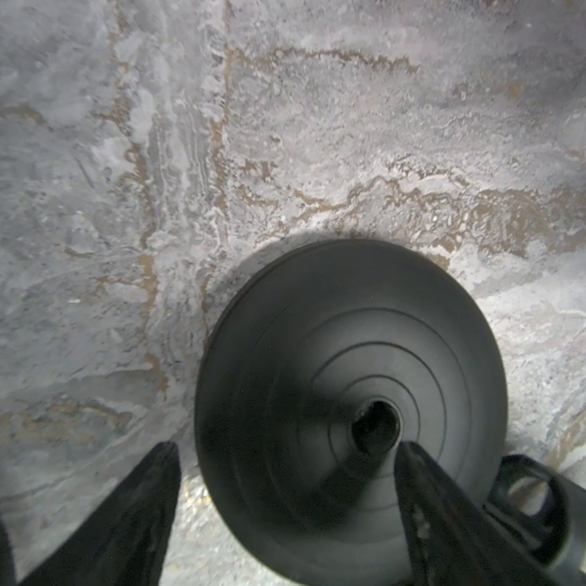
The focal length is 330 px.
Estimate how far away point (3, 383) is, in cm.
10.7
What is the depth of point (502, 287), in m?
0.135
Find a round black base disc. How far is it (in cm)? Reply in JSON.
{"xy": [353, 359], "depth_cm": 10.9}
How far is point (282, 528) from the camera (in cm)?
10.5
